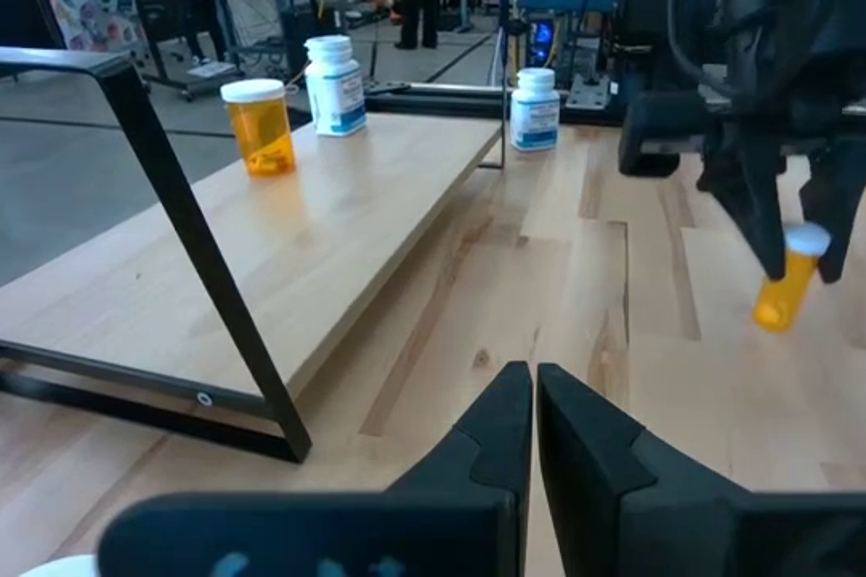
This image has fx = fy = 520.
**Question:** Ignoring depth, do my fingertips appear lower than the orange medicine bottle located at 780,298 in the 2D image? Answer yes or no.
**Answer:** yes

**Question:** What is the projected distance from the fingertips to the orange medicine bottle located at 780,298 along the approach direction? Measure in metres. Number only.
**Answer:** 0.231

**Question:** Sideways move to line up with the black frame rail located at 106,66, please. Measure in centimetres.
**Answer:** left by 11.2

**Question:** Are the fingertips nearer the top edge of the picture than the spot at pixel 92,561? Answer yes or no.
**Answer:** yes

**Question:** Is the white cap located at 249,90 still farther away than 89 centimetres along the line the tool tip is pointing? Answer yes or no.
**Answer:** no

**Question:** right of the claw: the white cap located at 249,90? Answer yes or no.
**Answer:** no

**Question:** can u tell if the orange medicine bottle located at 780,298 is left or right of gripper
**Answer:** right

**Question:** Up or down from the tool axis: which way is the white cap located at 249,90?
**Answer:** up

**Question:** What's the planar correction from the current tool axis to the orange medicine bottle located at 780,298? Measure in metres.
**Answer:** right by 0.187 / down by 0.068

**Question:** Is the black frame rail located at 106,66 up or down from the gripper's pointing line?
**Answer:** up

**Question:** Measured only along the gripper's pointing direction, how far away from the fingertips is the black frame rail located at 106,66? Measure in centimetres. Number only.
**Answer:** 5.3

